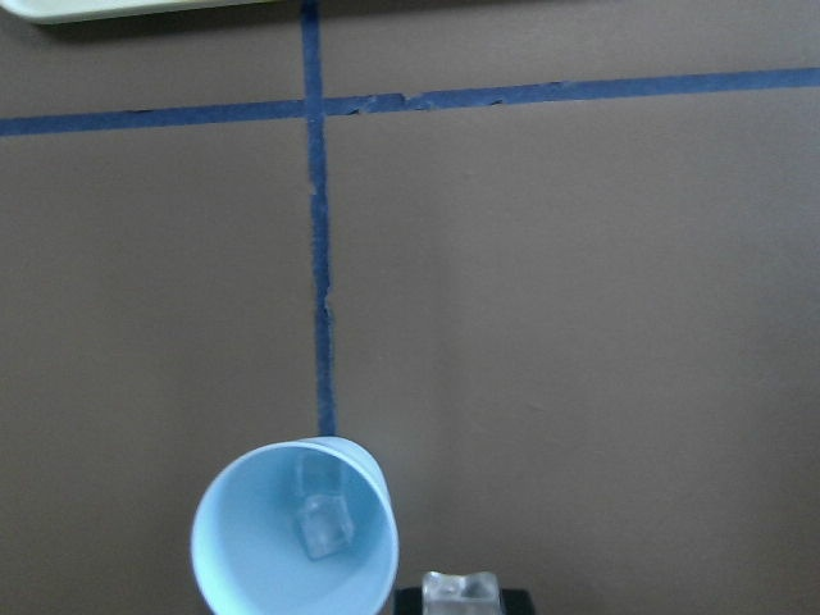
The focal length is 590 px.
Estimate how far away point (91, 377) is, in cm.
31.2
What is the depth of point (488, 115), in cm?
31.4
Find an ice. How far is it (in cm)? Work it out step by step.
Pixel: (451, 595)
Edge pixels: (423, 593), (499, 593)
Size in pixels = 499 - 423 = 76 px
Actual size ≈ 2.0 cm
Distance from the camera = focal length × actual size / size in pixels = 590 × 2.0 / 76 = 15.5 cm
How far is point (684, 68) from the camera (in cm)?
31.2
